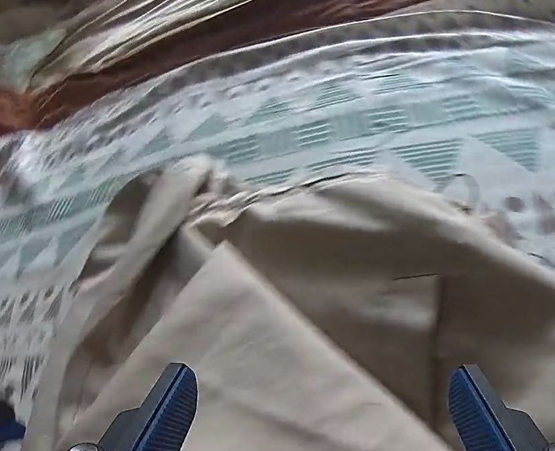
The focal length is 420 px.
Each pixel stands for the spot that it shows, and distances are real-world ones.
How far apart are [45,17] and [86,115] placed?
828 mm

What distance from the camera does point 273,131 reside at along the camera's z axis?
0.567 metres

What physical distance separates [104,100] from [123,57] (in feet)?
0.391

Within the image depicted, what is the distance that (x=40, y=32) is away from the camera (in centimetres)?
126.1

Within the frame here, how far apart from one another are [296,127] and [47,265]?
0.376 metres

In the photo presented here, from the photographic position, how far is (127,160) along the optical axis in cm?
65.0

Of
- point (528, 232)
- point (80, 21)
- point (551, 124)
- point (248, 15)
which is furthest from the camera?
point (80, 21)

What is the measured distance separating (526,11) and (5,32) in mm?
1487

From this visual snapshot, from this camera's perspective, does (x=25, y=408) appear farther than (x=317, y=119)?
No

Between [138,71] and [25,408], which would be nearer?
[25,408]

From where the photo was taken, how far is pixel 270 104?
24.97 inches

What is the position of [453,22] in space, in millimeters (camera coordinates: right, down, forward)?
(297, -366, 663)

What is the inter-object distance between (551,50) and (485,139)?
28.9 centimetres

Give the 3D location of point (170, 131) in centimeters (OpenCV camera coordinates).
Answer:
(-17.2, -15.1, 67.0)

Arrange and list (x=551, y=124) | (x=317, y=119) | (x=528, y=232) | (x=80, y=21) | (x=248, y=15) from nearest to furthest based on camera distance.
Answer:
(x=528, y=232)
(x=551, y=124)
(x=317, y=119)
(x=248, y=15)
(x=80, y=21)

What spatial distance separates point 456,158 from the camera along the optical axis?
0.412 metres

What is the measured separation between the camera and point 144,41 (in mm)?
921

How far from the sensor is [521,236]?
307 mm

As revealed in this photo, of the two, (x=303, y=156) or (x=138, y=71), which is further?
(x=138, y=71)

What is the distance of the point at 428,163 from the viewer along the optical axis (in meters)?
0.420

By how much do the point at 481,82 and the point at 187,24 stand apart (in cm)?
64.7

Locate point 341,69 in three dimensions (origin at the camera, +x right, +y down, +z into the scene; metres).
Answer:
(0.097, -0.252, 0.661)

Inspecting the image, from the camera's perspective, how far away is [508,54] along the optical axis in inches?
22.00
